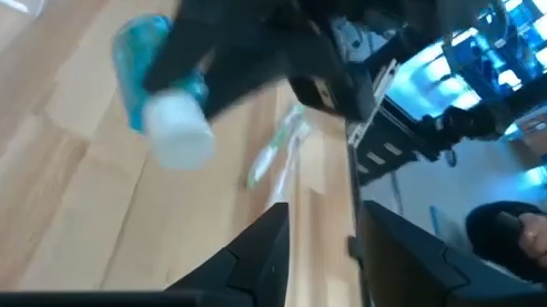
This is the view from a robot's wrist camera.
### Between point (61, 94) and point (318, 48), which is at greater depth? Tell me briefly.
Looking at point (61, 94) and point (318, 48), the one further back is point (61, 94).

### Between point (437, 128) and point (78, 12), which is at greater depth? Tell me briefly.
Looking at point (437, 128) and point (78, 12), the one further back is point (437, 128).

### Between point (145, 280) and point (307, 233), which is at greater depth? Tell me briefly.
Looking at point (145, 280) and point (307, 233), the one further back is point (307, 233).

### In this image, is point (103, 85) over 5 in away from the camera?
Yep.

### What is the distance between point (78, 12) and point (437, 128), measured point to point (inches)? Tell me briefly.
Measured in 3D, the distance from point (78, 12) to point (437, 128) is 25.1 in.

